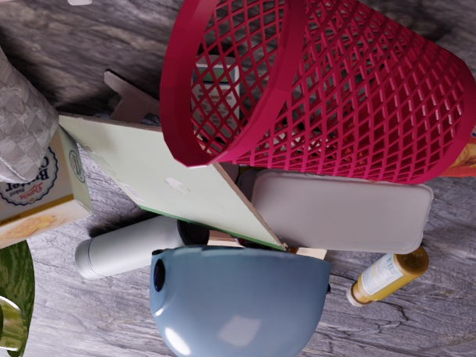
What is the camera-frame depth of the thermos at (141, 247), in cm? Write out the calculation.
Opposite edges: (78, 270), (207, 228)
Actual size across the view ≈ 20.2 cm
Size in pixels = √((207 − 78)² + (270 − 228)²) = 136 px
Focal length ≈ 710 px
Distance = focal length × actual size ÷ size in pixels = 710 × 20.2 ÷ 136 = 105.5 cm
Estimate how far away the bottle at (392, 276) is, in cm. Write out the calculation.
Opposite edges: (347, 299), (425, 251)
Actual size across the view ≈ 14.1 cm
Size in pixels = √((425 − 347)² + (299 − 251)²) = 92 px
Distance = focal length × actual size ÷ size in pixels = 710 × 14.1 ÷ 92 = 108.8 cm
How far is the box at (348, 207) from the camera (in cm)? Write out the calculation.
Opposite edges: (239, 185), (431, 204)
Actual size across the view ≈ 22.7 cm
Size in pixels = √((431 − 239)² + (204 − 185)²) = 193 px
Distance = focal length × actual size ÷ size in pixels = 710 × 22.7 ÷ 193 = 83.5 cm
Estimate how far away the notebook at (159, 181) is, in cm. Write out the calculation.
Opposite edges: (65, 115), (282, 248)
Actual size across the view ≈ 27.6 cm
Size in pixels = √((282 − 65)² + (248 − 115)²) = 255 px
Distance = focal length × actual size ÷ size in pixels = 710 × 27.6 ÷ 255 = 76.8 cm
